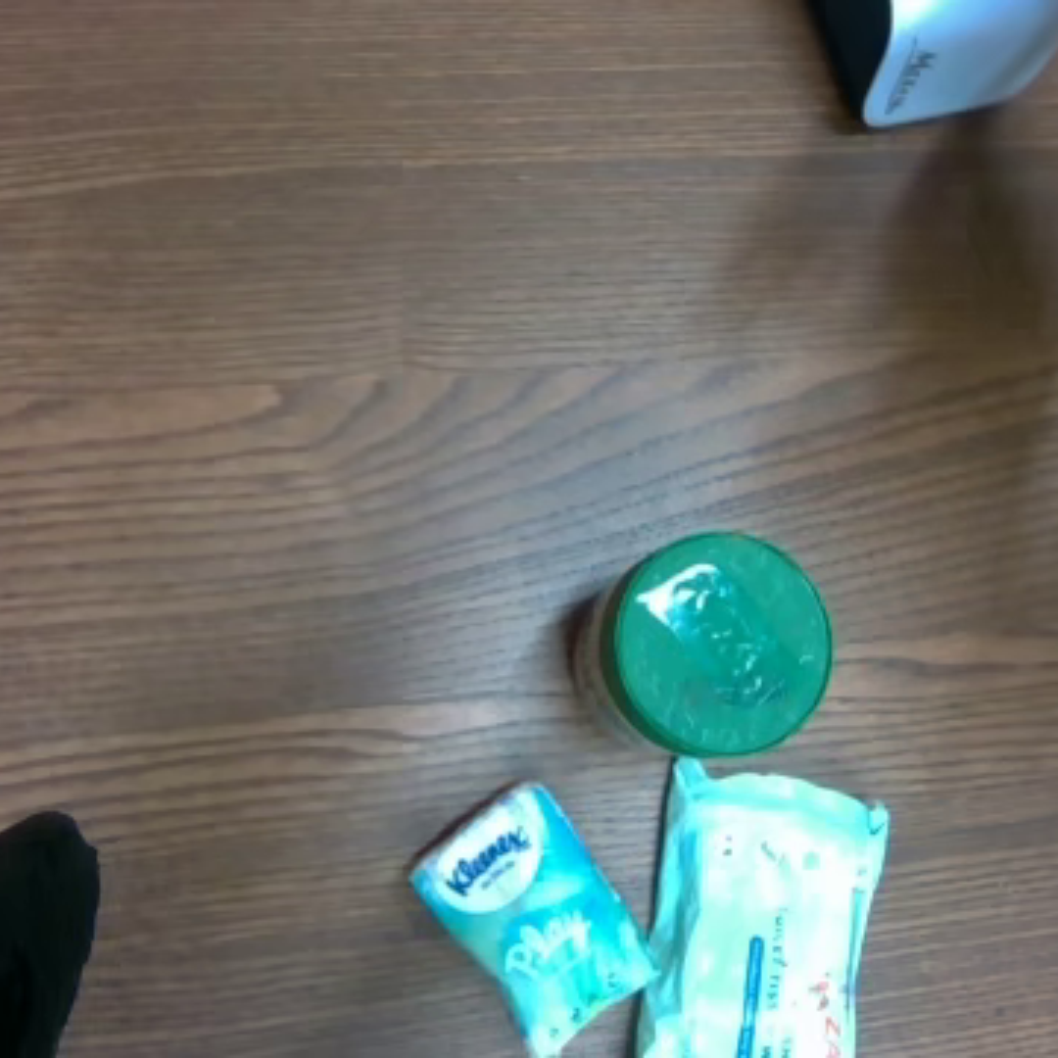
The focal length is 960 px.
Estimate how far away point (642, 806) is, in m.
0.345
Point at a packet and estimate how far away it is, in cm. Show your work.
Position in the image: (771, 839)
Endpoints: (660, 907), (863, 936)
Size in the image = sqrt((863 - 660)^2 + (936 - 907)^2) = 205 px
Real size ≈ 6.8 cm
Distance from the camera = focal length * real size / size in the image = 960 * 6.8 / 205 = 31.8 cm
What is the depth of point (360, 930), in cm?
32.3
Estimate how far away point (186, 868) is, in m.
0.318
